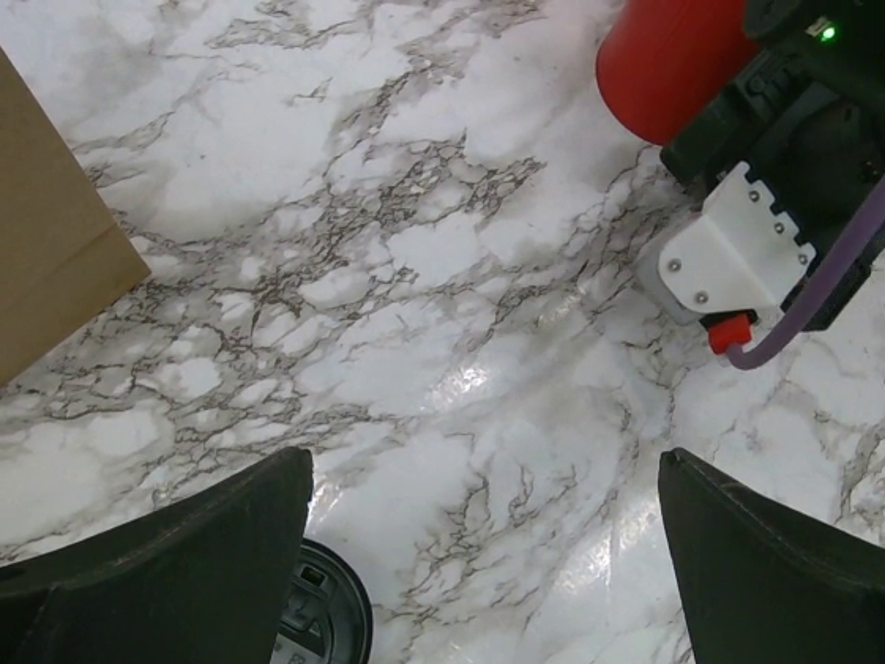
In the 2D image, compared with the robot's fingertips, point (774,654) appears lower.
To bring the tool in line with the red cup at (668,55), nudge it right.
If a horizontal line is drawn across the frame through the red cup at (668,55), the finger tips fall below it.
